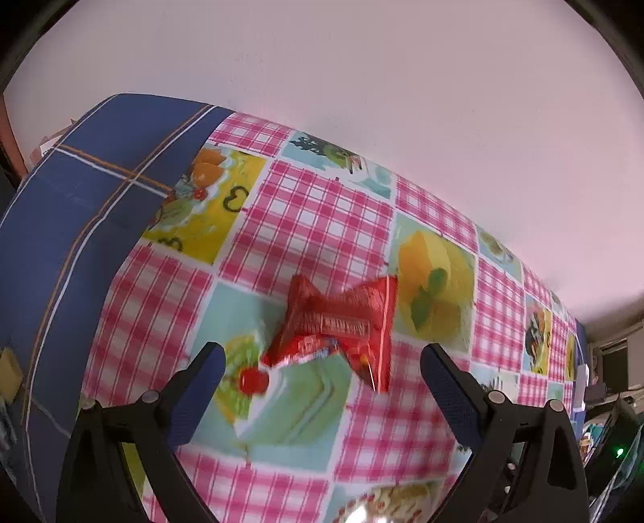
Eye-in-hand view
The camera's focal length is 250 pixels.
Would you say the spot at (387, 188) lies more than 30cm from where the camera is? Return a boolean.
False
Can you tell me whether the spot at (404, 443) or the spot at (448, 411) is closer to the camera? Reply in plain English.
Weighing the spot at (404, 443) against the spot at (448, 411) for camera distance, the nearer is the spot at (448, 411).
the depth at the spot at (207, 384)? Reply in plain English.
In camera coordinates, the spot at (207, 384) has a depth of 8.4cm.
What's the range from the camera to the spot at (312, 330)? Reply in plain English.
In this image, the depth of the spot at (312, 330) is roughly 12.5cm.
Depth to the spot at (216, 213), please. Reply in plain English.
The camera is separated from the spot at (216, 213) by 18.0cm.
